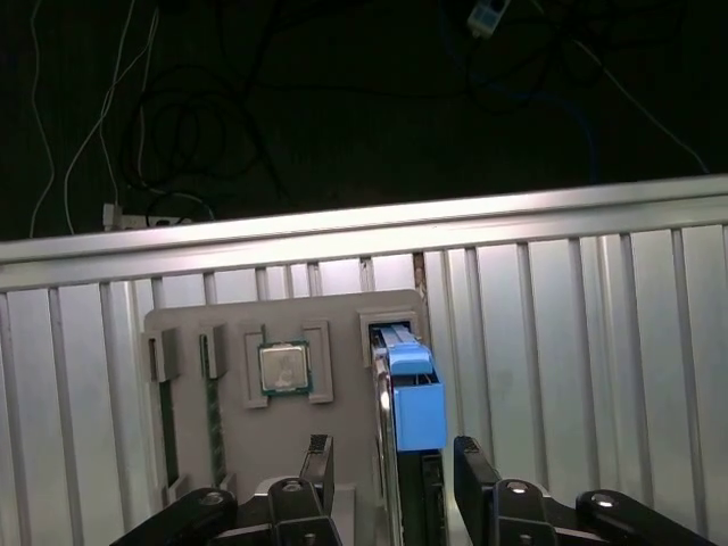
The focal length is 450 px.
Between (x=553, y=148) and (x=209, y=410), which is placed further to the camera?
(x=553, y=148)

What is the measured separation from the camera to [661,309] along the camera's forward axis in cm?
34.2

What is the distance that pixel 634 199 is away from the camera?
339mm

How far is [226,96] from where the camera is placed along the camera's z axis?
117.6cm

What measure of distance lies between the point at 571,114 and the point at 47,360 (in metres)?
1.25

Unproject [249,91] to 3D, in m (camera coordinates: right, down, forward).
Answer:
(-0.300, -0.492, 1.174)

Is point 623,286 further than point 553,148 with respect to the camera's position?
No

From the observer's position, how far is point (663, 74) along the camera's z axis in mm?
1177

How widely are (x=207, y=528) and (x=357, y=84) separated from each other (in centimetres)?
121.2

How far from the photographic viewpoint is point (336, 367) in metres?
0.33

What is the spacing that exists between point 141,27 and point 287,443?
4.175ft

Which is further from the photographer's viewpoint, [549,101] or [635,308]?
[549,101]

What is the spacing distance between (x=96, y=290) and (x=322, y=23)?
1.07m

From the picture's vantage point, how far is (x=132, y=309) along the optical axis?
1.117 ft

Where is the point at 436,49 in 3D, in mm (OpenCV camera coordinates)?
(189, -601, 1169)

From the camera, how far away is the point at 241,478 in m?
0.33

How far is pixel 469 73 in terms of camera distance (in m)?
1.17
